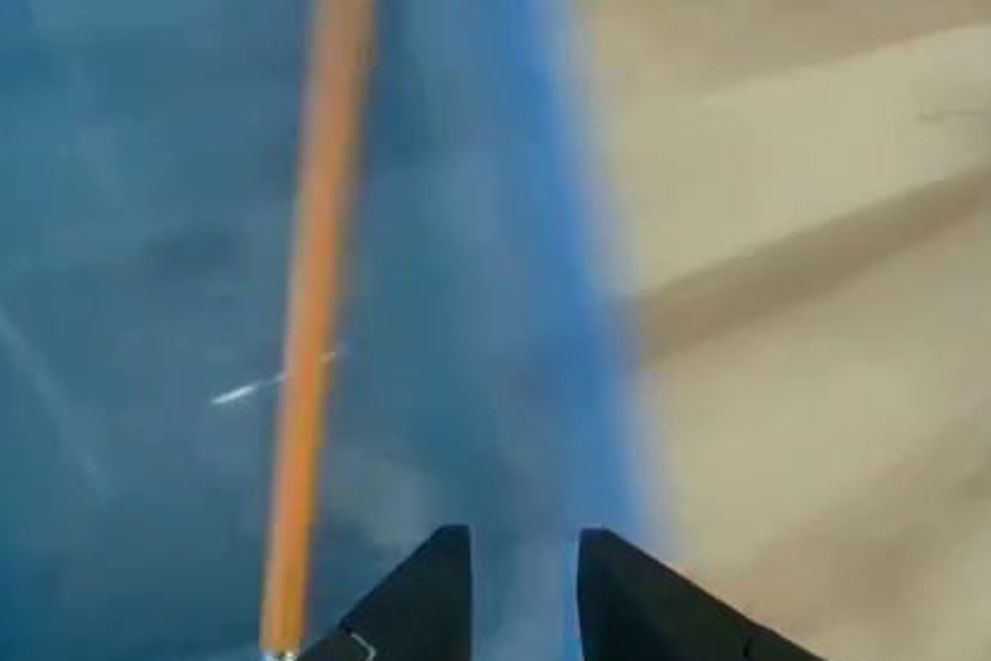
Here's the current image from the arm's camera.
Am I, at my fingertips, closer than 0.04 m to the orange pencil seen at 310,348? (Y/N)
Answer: N.
